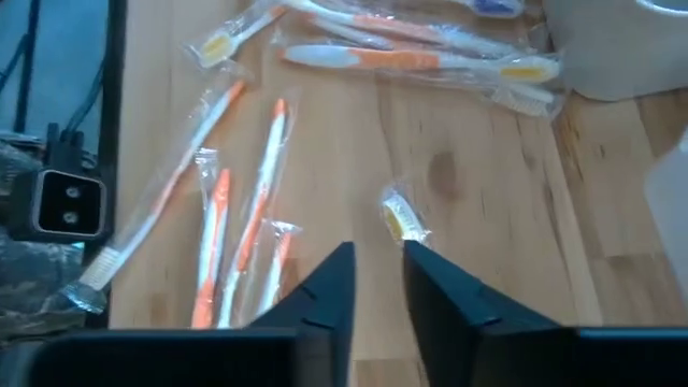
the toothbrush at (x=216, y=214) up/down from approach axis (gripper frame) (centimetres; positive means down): 4.1
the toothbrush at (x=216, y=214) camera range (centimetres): 23.6
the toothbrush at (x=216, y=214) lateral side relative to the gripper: left
